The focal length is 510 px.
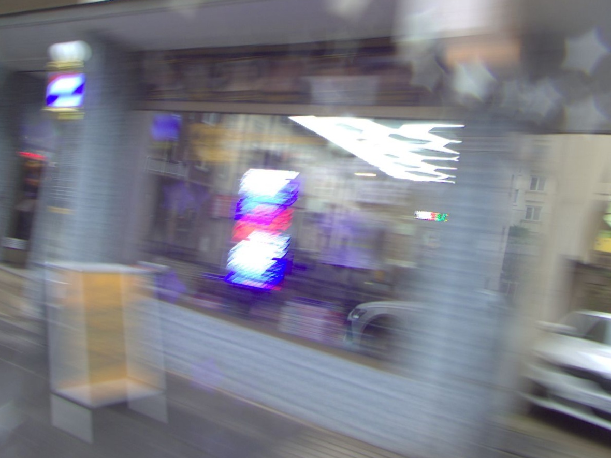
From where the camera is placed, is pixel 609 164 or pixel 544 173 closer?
pixel 544 173

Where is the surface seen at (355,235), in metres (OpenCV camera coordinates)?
(0.48, 0.07, 4.95)

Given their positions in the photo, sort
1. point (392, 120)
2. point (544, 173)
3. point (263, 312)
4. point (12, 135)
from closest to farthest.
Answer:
point (392, 120) → point (263, 312) → point (544, 173) → point (12, 135)

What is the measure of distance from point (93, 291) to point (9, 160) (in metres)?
5.18

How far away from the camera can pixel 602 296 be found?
36158 mm

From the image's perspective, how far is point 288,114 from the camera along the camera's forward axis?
4.50 meters

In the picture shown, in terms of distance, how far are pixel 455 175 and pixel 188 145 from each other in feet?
15.0

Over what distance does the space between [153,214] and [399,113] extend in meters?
4.66

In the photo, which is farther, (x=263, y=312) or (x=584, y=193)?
(x=584, y=193)

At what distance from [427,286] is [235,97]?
254 cm

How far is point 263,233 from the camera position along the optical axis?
463 cm

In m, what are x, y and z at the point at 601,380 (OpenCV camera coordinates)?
(3.20, 1.58, 5.60)

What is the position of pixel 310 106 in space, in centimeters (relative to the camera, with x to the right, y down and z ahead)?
(4, -101, 439)

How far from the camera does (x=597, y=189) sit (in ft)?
33.9

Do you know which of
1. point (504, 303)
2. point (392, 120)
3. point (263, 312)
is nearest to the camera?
point (504, 303)

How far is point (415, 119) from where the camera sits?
3.96 metres

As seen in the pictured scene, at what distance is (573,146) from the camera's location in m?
7.62

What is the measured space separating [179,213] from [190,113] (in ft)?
7.79

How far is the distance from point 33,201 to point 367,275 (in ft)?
24.9

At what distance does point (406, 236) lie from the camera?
1197 centimetres

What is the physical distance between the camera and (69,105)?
512cm

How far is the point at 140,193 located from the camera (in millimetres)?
5843

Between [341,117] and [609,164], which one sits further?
[609,164]
